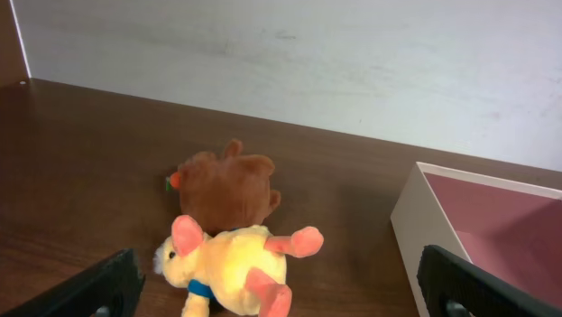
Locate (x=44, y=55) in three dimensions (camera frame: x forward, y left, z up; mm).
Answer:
(596, 483, 211)

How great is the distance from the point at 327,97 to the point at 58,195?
470 millimetres

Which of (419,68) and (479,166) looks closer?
(419,68)

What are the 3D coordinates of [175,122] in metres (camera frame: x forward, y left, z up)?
(0.546, 0.196, 0.067)

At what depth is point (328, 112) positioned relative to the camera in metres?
0.613

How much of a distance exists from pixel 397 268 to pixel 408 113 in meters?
0.374

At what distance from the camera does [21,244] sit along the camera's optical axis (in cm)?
27.7

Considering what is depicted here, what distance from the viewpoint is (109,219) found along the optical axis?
1.049ft

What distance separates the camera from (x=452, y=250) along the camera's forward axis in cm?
25.7

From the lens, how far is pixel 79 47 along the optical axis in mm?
582

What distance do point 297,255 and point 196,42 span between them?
48.6 cm

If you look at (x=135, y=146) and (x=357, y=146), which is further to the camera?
(x=357, y=146)

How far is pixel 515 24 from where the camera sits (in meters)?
0.509

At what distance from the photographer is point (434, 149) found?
2.073 ft

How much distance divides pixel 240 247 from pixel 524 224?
1.262ft

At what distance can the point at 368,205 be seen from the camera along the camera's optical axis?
42.1 centimetres

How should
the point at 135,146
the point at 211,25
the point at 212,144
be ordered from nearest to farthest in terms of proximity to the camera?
the point at 135,146, the point at 212,144, the point at 211,25

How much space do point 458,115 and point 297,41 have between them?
363mm

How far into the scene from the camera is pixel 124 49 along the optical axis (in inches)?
22.72

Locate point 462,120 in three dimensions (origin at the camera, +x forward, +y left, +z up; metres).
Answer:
(0.602, -0.377, 0.079)

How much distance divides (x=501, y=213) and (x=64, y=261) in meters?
0.503

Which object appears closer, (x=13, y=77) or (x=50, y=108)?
(x=50, y=108)

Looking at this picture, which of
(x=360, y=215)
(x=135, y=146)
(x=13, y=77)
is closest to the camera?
(x=360, y=215)
